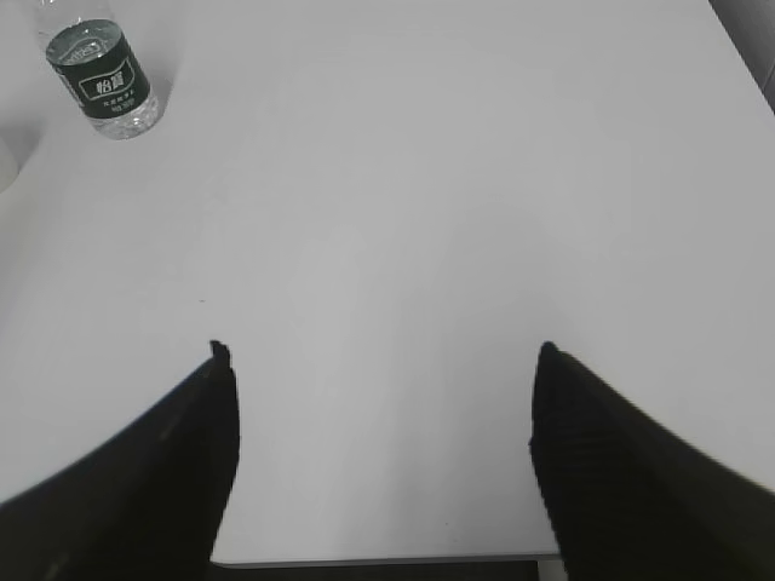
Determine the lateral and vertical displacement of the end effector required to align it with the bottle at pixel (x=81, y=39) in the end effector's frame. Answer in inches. Shift 8.7 in left and 1.7 in up.
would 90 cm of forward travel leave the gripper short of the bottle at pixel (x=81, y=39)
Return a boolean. False
